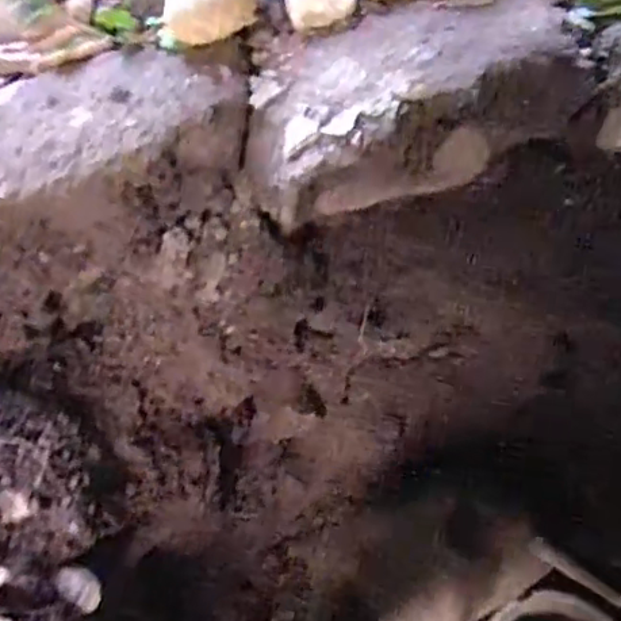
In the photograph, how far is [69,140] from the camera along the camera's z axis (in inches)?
22.71

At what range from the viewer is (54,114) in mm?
598

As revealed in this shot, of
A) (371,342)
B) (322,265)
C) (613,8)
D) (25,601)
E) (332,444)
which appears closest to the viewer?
(613,8)

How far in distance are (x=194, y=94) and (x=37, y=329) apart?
0.769 ft

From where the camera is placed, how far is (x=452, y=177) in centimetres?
62.2

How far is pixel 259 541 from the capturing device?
1.036 m

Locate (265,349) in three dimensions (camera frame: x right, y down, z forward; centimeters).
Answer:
(-4.4, 4.1, 77.3)

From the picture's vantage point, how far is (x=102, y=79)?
1.981ft

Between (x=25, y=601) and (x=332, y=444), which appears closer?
(x=25, y=601)

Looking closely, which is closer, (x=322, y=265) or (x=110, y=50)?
(x=110, y=50)

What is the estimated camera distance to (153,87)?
588mm

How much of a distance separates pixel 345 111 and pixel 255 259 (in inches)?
6.40

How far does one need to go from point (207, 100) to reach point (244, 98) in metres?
0.028

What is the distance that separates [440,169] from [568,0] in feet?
0.510

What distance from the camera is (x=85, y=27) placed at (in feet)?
2.030

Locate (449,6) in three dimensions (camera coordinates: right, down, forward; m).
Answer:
(0.107, -0.229, 0.585)

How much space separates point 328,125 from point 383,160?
2.22 inches

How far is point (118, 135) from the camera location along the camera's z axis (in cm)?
57.1

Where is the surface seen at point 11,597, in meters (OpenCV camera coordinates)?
(-0.241, 0.234, 0.626)

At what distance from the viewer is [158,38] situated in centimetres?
61.0

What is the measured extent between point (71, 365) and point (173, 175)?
0.216 m

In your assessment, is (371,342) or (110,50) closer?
(110,50)

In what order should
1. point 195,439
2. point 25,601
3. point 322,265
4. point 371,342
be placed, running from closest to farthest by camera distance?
point 25,601 → point 322,265 → point 195,439 → point 371,342
